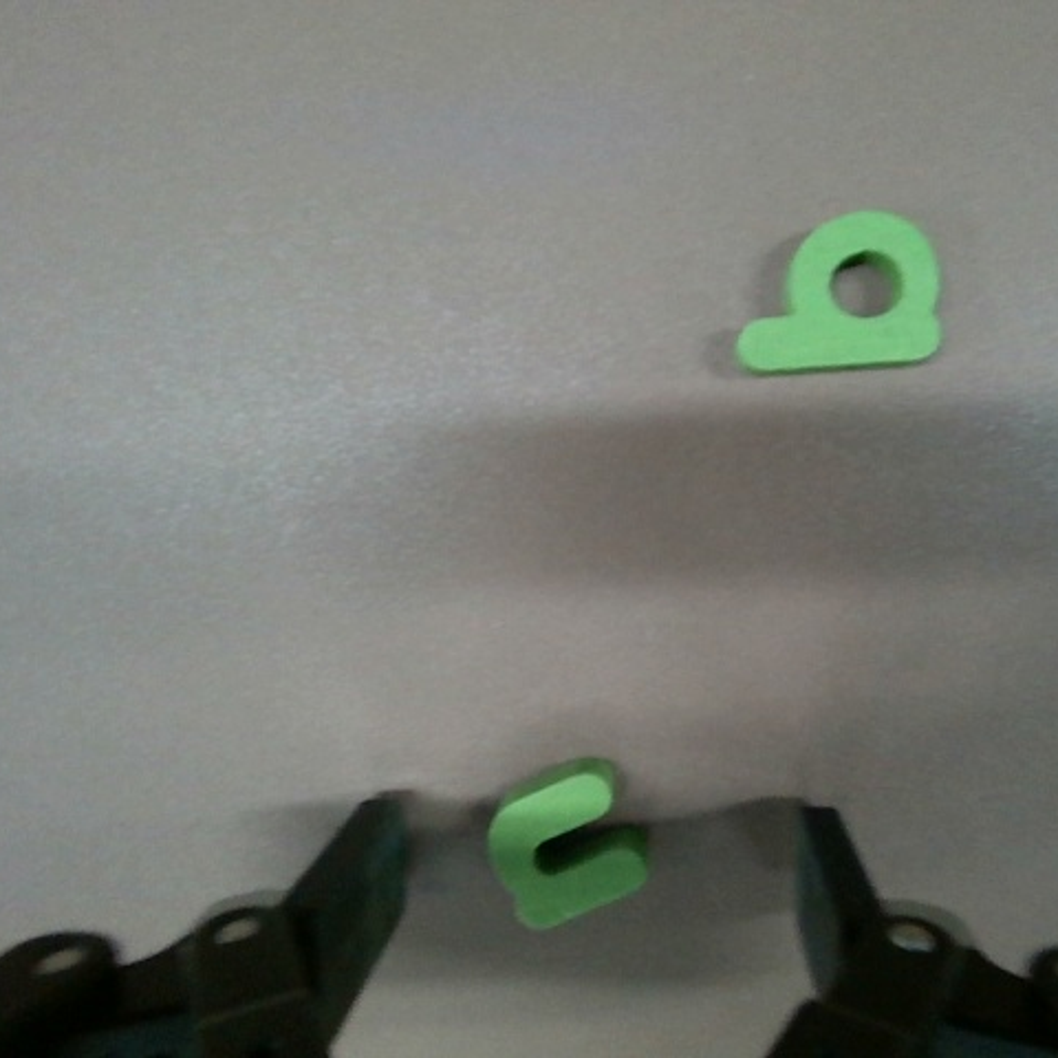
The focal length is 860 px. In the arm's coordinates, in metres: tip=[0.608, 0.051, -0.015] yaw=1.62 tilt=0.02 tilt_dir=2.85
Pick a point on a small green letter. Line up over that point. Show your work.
Small green letter: at (567, 845)
Spot straight below the gripper: (599, 861)
Error right in the picture ~ -0.005 m
Error up in the picture ~ 0.008 m
Picture right, in the arm's axes = (cos(yaw), sin(yaw)) = (cos(1.62), sin(1.62)) = (-0.049, 0.999)
Picture up, in the arm's axes = (-sin(yaw), cos(yaw)) = (-0.999, -0.049)
Move = error right * picture right + error up * picture up = -0.005 * (-0.049, 0.999) + 0.008 * (-0.999, -0.049) = (-0.008, -0.005) m
New position = tip + move = (0.608, 0.051) + (-0.008, -0.005) = (0.600, 0.046) m
Length of the move = sqrt((-0.008)**2 + (-0.005)**2) = 0.009 m
Lined up before moving (within 0.02 m)? 0.009 < 0.02, so yes
